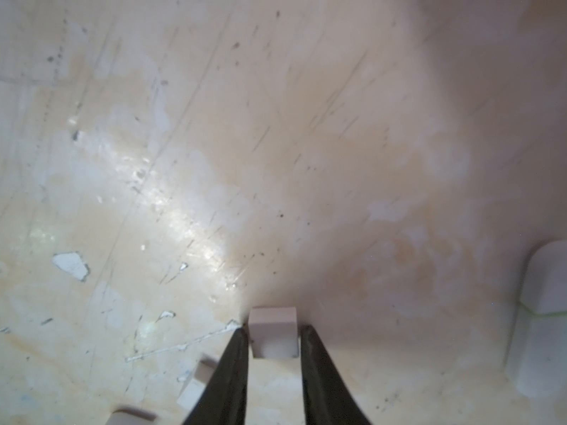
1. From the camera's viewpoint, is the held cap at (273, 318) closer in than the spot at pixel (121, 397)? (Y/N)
Y.
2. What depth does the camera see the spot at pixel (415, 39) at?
2.4 inches.
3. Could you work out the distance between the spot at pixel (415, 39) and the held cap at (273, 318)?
3.6 inches.
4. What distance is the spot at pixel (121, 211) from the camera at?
3.1 inches.
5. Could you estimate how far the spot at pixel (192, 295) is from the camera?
3.6 inches.
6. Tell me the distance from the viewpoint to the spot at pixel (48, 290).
3.6 inches.
